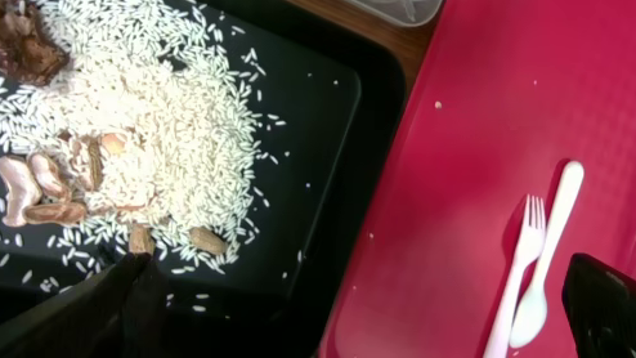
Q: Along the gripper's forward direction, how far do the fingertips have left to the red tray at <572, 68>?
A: 0.249 meters
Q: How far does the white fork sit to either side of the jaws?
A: right 0.131 meters
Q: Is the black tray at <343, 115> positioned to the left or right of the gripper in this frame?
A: left
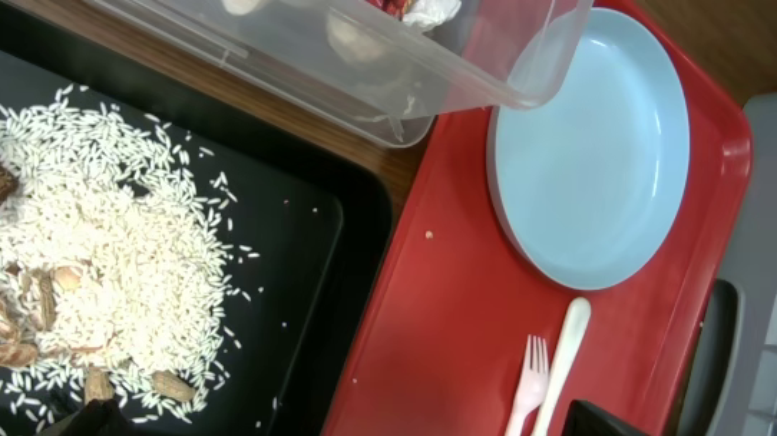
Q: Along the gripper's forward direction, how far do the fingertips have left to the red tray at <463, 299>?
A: 0.189 meters
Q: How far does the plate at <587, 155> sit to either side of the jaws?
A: right 0.171 meters
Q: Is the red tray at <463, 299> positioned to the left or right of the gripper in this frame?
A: right
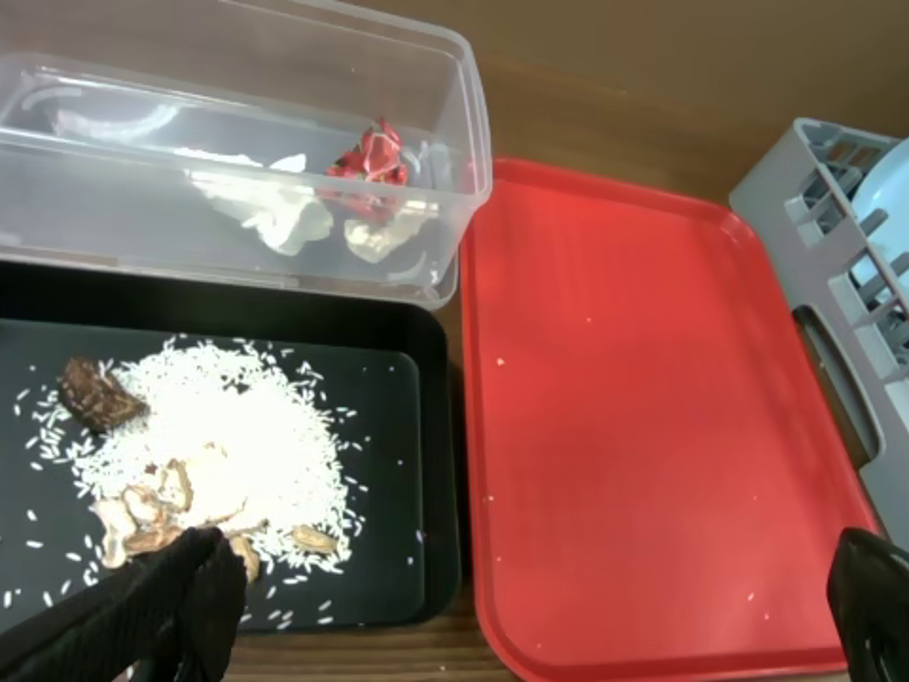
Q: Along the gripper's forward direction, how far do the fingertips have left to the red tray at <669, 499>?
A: 0.251 meters
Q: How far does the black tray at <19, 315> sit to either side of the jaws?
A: left 0.281 meters
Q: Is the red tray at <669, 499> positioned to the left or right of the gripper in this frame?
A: right
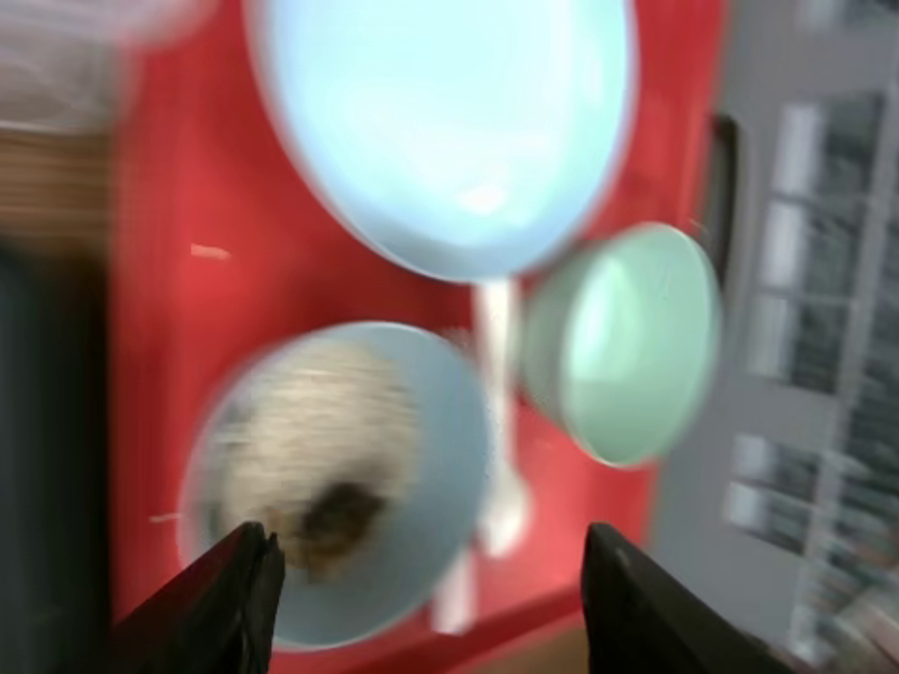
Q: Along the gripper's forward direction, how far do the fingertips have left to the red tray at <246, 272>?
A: 0.139 meters
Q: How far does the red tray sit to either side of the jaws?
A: left 0.068 meters
